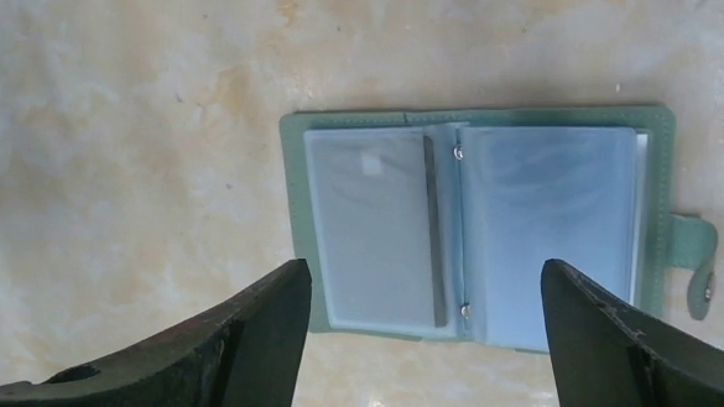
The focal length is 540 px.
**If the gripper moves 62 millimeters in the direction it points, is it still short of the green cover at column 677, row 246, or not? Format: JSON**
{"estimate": false}

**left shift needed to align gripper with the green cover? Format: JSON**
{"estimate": false}

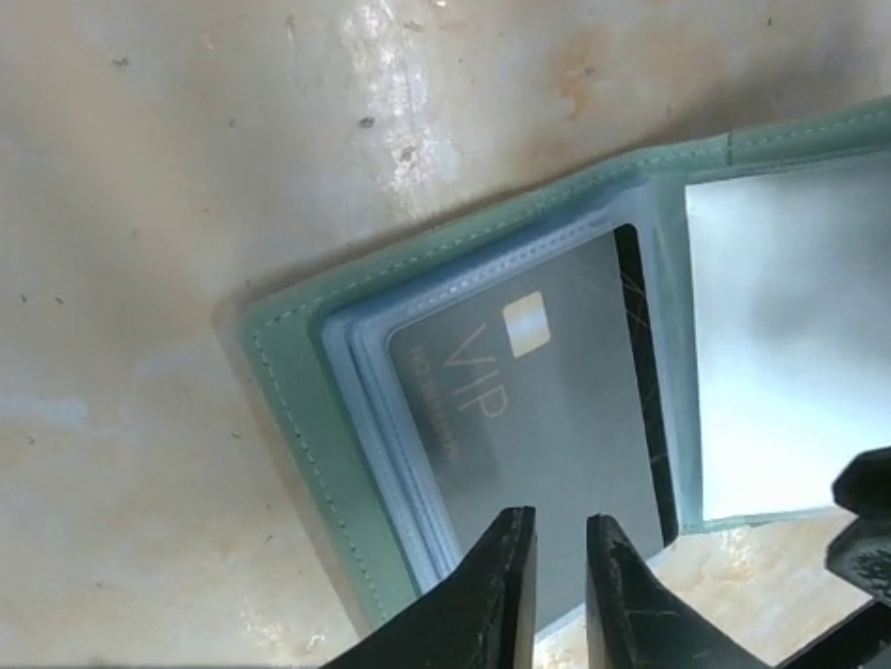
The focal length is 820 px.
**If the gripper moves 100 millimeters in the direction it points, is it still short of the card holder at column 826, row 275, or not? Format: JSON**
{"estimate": false}

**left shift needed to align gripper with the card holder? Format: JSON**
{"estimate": false}

